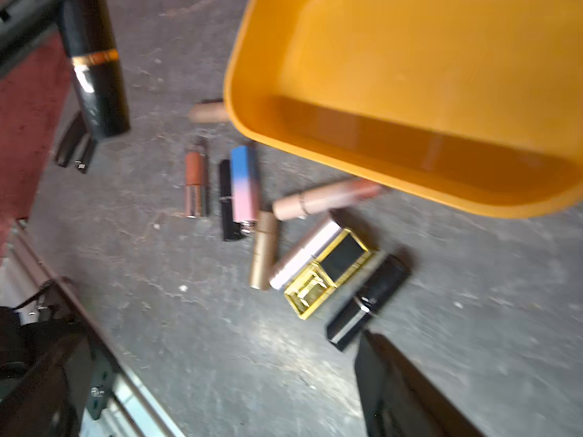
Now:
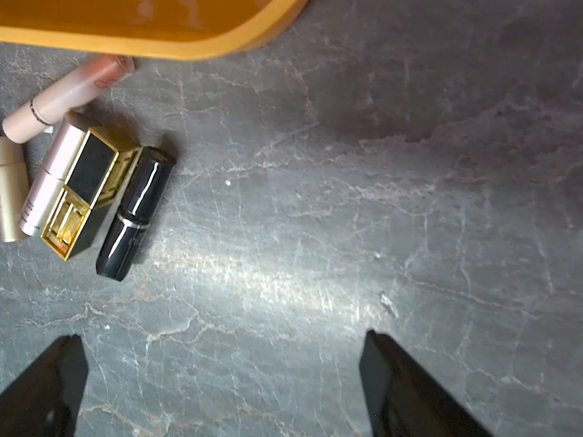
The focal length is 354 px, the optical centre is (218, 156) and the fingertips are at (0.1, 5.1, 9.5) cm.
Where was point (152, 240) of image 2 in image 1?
[373, 329]
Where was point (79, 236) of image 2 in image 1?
[319, 304]
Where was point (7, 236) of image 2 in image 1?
[254, 283]
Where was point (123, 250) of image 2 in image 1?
[352, 328]
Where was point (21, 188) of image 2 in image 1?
[272, 252]
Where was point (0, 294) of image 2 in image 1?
[226, 325]
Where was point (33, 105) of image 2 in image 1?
[302, 198]
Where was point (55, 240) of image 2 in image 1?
[295, 299]
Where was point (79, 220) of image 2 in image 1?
[320, 291]
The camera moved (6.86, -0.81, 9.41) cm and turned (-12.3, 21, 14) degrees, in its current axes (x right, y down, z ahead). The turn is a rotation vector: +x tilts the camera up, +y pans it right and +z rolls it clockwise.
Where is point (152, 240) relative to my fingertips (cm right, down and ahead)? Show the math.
Match in image 1: (373, 329)
Lens distortion: small
With the camera's turn undone = (373, 329) rotated by (12.3, -21, -14) degrees = (252, 211)
Parallax in x = 252 - 152 = 100 px
Pixels from centre = 252 - 218 = 34 px
Depth = (focal length * move right - pixels from centre * move ahead) / parallax = (354 * 6.86 - 34 * 9.41) / 100 = (2428.44 - 319.94) / 100 = 2108.5 / 100 = 21.1 cm
Right of the camera ≈ -3.9 cm
Down from the camera ≈ 4.7 cm
Offset = (right, down, depth) - fingertips = (-3.9, 4.7, 21.1) - (0.1, 5.1, 9.5) = (-4.0, -0.4, 11.6) cm
Between the fingers? no
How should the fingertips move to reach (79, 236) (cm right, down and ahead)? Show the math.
Match in image 1: (319, 304)
Lens distortion: small
With the camera's turn undone = (319, 304) rotated by (12.3, -21, -14) degrees = (206, 206)
Parallax in x = 206 - 79 = 127 px
Pixels from centre = 206 - 218 = -12 px
Depth = (focal length * move right - pixels from centre * move ahead) / parallax = (354 * 6.86 - (-12) * 9.41) / 127 = (2428.44 - (-112.92)) / 127 = 2541.36 / 127 = 20.0 cm
Right of the camera ≈ -7.8 cm
Down from the camera ≈ 4.2 cm
Offset = (right, down, depth) - fingertips = (-7.8, 4.2, 20.0) - (0.1, 5.1, 9.5) = (-7.9, -0.9, 10.5) cm
Between the fingers? no
